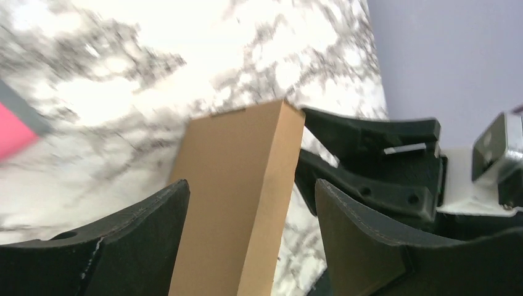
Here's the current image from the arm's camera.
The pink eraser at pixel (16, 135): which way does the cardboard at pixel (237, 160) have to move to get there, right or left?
left

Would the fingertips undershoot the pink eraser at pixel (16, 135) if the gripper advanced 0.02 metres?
yes

